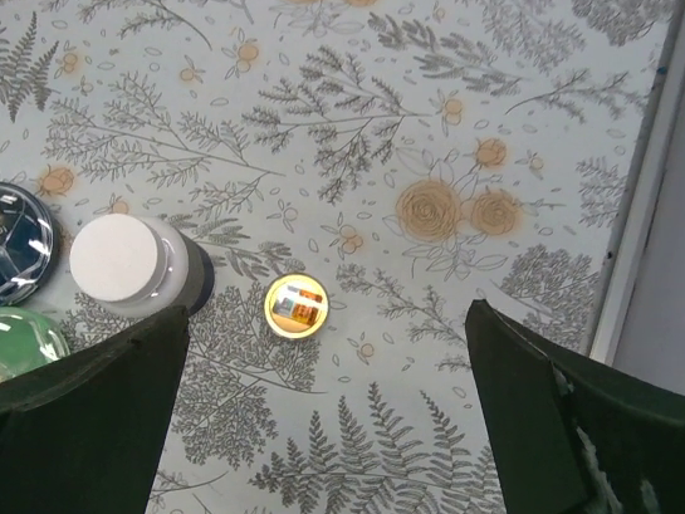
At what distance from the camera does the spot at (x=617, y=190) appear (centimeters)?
31.1 cm
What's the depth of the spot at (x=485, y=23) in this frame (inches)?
12.9 in
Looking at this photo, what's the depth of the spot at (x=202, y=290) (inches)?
10.7 in
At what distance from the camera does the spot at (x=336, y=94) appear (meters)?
0.317 m
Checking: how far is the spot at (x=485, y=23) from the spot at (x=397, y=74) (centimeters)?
7.1 cm
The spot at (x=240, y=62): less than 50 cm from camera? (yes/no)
Yes
